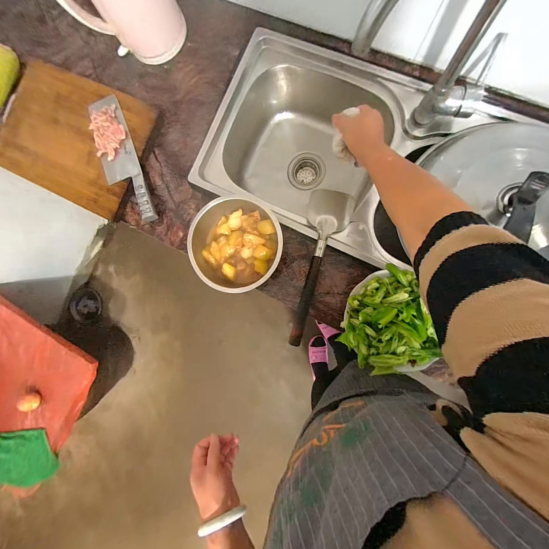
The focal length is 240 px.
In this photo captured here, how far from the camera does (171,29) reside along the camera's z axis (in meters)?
0.53

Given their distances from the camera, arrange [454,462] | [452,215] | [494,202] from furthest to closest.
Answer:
[494,202]
[452,215]
[454,462]

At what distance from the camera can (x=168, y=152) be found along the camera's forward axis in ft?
1.85

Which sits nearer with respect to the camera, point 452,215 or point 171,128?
point 452,215

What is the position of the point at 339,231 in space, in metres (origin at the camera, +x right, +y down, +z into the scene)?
(0.141, -0.094, 0.522)

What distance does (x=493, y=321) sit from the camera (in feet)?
0.62

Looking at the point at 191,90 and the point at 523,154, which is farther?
the point at 191,90

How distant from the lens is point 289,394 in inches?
50.65

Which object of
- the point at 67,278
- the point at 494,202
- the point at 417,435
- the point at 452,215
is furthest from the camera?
the point at 67,278

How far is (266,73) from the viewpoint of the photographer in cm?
55.0

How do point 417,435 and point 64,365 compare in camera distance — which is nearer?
point 417,435

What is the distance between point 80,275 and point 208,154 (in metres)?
1.29

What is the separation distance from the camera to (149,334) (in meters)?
1.38

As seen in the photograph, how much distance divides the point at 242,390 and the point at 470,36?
4.885 feet

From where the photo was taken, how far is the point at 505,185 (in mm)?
423

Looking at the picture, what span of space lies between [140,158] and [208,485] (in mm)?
665

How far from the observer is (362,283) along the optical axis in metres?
0.48

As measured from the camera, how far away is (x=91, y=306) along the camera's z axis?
144.5 cm

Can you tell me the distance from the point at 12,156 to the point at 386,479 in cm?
92.8

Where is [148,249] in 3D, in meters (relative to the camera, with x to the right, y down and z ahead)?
(-0.725, -0.139, 1.369)

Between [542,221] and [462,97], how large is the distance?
0.873 ft

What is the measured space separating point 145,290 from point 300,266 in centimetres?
118.5

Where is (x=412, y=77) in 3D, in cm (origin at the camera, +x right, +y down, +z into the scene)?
(29.1, -41.6, 50.2)
